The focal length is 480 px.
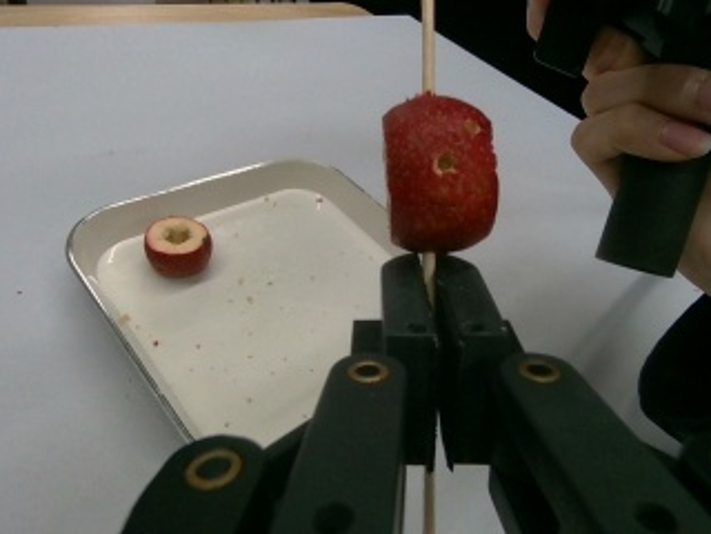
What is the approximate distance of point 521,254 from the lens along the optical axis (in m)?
0.30

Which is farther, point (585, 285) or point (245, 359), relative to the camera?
point (585, 285)

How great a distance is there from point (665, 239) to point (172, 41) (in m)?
0.41

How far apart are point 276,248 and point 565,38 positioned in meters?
0.16

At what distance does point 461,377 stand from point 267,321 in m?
0.16

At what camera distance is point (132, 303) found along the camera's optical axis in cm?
21.3

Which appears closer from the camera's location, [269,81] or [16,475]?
[16,475]

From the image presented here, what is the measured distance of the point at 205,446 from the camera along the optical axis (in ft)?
0.20

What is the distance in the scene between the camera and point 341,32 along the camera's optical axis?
0.52 meters

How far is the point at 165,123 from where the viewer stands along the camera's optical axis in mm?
321

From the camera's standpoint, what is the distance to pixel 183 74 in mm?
374

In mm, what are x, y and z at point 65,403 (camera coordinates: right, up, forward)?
(-105, -50, 179)

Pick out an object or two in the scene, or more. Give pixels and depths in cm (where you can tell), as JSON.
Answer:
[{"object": "wooden skewer", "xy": [427, 43]}, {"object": "metal tray", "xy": [114, 219], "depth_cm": 23.0}]

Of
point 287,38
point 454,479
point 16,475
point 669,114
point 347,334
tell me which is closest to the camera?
point 669,114

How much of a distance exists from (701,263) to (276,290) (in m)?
0.17

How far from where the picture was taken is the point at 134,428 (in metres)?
0.18

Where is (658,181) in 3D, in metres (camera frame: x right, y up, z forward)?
(0.094, 0.027, 0.145)

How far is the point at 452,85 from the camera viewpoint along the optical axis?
481 millimetres
